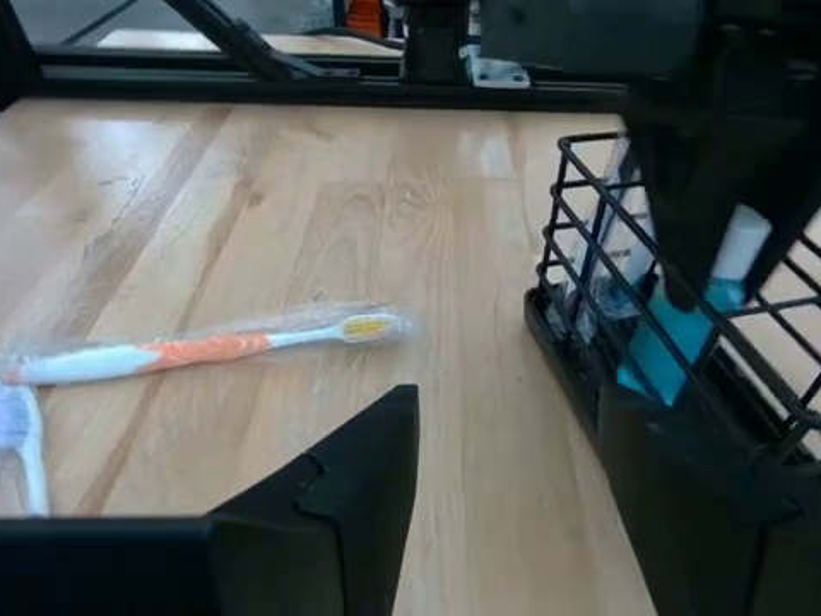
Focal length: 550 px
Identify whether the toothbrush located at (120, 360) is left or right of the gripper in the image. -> That's left.
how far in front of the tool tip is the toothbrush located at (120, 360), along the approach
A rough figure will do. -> About 0.13m along the axis.
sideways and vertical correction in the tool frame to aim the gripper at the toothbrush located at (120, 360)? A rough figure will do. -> Go 0.17m left and 0.06m down.
